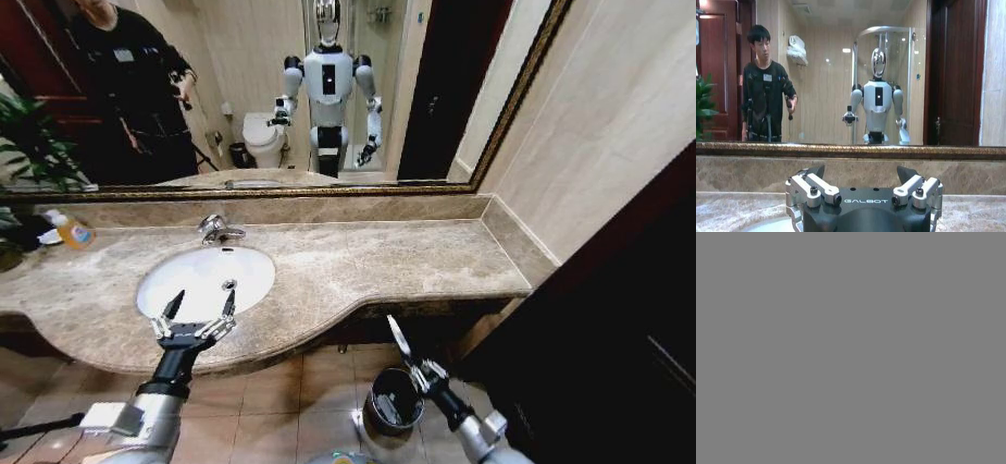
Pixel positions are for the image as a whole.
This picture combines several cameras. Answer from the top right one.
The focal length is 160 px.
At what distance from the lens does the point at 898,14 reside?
8.355ft

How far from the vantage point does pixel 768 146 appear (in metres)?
0.680

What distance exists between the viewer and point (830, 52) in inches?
106.33

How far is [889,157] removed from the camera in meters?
0.723

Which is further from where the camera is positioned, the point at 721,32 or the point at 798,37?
the point at 798,37

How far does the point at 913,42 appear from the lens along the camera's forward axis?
2.230m

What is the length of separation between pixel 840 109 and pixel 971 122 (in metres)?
1.862

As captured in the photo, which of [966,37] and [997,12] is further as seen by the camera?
[966,37]

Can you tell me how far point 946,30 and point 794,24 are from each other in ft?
6.873

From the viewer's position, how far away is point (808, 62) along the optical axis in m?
2.680

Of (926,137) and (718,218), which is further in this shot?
(926,137)

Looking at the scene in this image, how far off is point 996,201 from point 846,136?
2096 millimetres

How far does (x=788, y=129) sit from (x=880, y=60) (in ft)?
4.417

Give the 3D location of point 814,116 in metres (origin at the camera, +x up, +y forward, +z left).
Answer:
(0.033, 2.625, 0.671)

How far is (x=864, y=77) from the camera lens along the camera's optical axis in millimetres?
2631

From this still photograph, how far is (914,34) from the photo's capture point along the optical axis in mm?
2219

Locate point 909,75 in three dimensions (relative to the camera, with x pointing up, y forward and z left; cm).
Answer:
(47.2, 226.6, -78.3)
